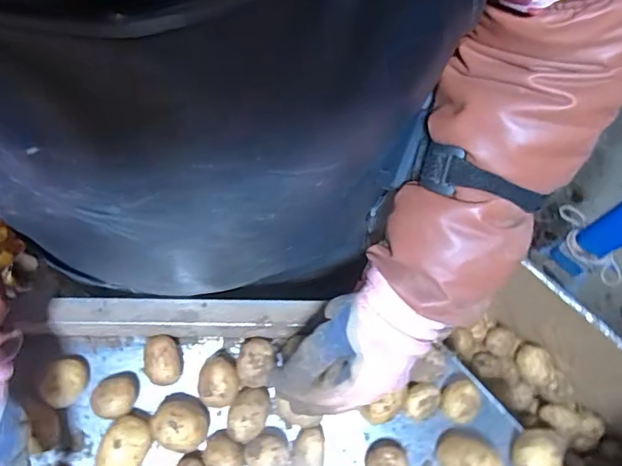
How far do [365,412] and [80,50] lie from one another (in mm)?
420

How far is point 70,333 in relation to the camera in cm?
49.5

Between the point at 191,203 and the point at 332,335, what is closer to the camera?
the point at 191,203

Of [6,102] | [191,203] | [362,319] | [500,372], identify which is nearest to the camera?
[6,102]

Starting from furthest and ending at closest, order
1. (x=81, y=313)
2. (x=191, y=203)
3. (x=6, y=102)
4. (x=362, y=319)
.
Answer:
(x=81, y=313) > (x=362, y=319) > (x=191, y=203) > (x=6, y=102)

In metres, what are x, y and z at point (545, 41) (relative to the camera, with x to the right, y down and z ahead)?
(0.133, -0.110, 0.297)

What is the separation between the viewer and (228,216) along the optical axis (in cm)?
26.8

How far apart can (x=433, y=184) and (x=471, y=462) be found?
0.835 ft

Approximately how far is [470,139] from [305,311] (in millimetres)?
228

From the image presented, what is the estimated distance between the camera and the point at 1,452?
1.158 ft

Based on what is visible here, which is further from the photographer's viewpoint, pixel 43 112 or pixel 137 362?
pixel 137 362

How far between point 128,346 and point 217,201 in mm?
328

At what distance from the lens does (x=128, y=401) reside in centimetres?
47.4

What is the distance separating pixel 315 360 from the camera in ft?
1.329

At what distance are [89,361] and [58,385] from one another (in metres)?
0.043

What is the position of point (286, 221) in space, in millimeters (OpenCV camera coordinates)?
(-15, -7, 309)

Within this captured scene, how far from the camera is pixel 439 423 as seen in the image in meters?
0.516

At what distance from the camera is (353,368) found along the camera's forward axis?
1.301 feet

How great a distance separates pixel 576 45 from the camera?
0.290 meters

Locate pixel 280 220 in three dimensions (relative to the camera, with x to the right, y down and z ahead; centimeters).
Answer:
(-1.8, -0.7, 30.3)

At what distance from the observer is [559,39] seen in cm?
29.3

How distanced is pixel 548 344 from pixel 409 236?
0.460 meters

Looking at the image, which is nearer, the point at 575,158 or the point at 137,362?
the point at 575,158
